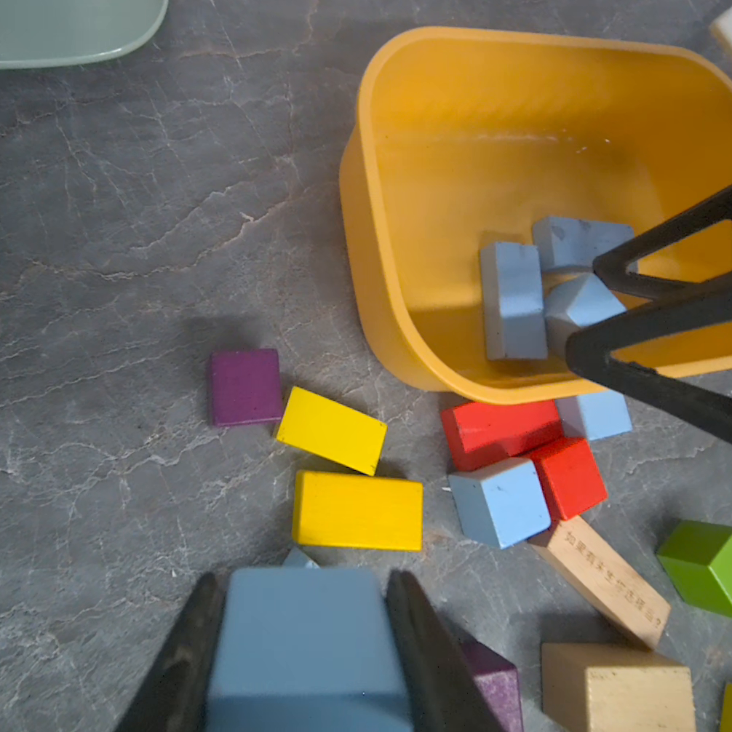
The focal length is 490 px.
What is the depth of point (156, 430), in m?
0.220
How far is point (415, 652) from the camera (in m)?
0.072
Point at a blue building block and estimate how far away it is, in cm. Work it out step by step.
Pixel: (500, 504)
Opposite edges: (459, 516), (543, 493)
Span in pixels = √((543 - 459)² + (516 - 493)²) = 87 px
Real span ≈ 4.0 cm
Distance = focal length × real span / span in pixels = 490 × 4.0 / 87 = 22.5 cm
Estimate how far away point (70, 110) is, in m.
0.242
